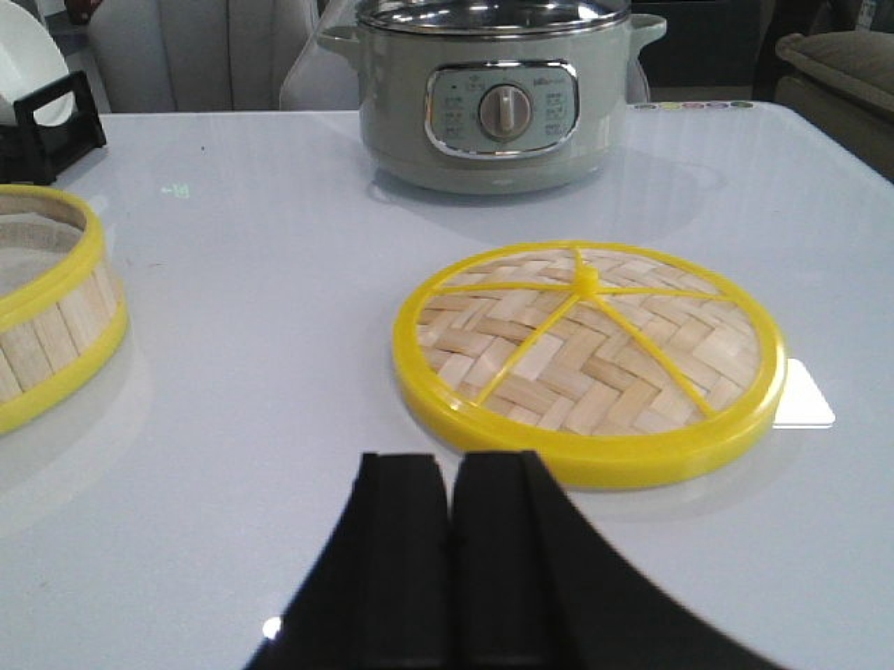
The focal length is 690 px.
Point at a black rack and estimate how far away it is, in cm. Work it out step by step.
Position in the image: (35, 152)
Endpoints: (27, 96), (63, 170)
Span in the image = √((63 - 27)² + (170 - 96)²) = 82 px
True span ≈ 7.6 cm
Depth = focal length × true span / span in the image = 690 × 7.6 / 82 = 64.0 cm
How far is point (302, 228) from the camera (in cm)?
56.5
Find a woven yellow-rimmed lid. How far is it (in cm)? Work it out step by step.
Position in the image: (622, 362)
Endpoints: (396, 364), (784, 364)
Span in the image = 784 - 396 = 388 px
True span ≈ 20.5 cm
Depth = focal length × true span / span in the image = 690 × 20.5 / 388 = 36.5 cm
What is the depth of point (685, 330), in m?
0.372
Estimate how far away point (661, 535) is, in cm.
29.7
